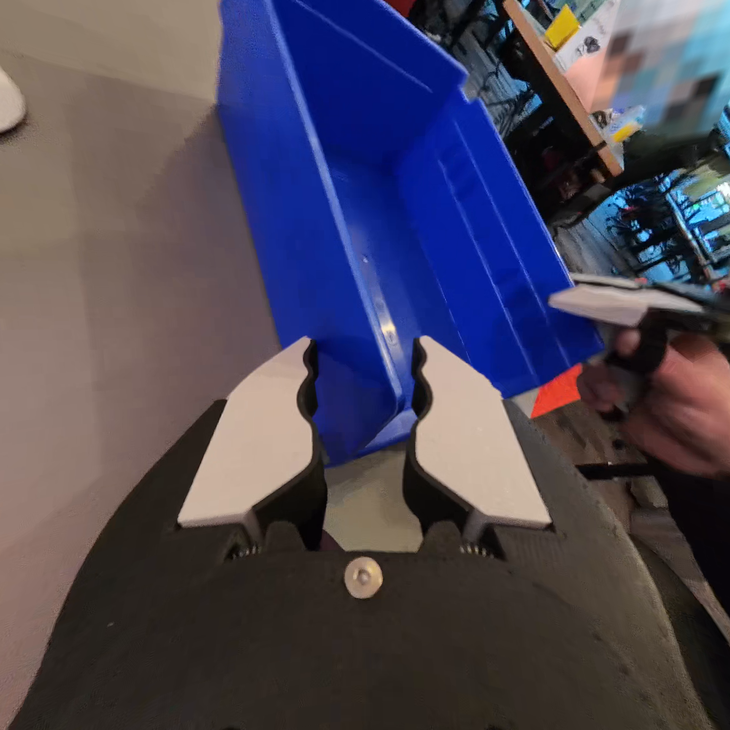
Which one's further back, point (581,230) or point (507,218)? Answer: Point (581,230)
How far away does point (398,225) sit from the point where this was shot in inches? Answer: About 12.2 inches
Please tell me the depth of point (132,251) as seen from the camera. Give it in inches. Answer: About 6.5 inches
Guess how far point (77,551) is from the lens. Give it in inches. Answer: About 4.6 inches
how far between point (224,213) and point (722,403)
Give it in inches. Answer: About 14.4 inches
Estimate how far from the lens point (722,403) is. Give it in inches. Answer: About 8.4 inches
